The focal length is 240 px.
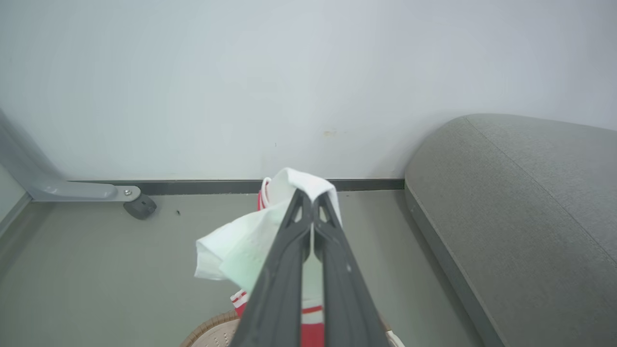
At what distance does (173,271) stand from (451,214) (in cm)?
60.4

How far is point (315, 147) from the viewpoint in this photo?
0.59 meters

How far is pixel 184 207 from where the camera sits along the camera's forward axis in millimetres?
578

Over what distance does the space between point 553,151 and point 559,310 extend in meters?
0.28

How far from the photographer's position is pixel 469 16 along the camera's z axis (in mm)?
429

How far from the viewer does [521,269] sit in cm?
37.6

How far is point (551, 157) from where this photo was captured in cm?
40.5

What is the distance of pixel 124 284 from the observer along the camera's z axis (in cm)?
43.4

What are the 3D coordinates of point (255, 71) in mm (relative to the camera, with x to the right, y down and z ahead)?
(-102, -209, 433)

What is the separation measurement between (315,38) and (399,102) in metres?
0.25

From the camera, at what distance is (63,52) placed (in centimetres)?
34.9

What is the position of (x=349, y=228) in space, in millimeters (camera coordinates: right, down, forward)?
(109, 123, 640)

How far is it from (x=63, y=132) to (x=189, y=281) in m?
0.39

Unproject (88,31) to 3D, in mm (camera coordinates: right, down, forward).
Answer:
(-344, -235, 338)

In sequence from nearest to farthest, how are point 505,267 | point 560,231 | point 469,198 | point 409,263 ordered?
point 560,231
point 505,267
point 469,198
point 409,263

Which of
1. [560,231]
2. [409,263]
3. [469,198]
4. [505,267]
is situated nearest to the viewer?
[560,231]

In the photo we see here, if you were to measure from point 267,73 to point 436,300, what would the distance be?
2.056 ft

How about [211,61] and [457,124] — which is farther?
[457,124]

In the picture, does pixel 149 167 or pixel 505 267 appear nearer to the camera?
pixel 505 267

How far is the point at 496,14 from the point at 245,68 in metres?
0.50

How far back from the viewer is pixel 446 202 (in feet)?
1.71

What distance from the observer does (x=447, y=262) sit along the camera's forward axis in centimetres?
52.3
